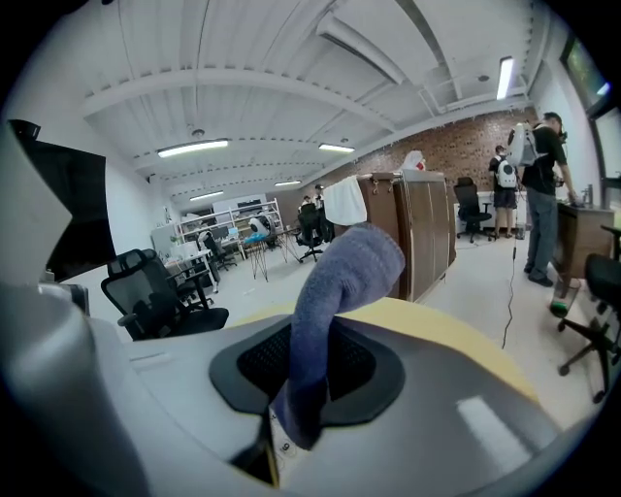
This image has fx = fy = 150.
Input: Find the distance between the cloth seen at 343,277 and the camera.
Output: 8.4 centimetres
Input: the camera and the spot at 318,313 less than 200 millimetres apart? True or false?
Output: true
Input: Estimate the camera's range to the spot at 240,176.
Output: 448.0 centimetres
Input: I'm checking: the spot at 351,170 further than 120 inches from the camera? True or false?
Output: true
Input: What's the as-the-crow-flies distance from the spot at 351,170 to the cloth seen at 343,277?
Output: 539.5 centimetres
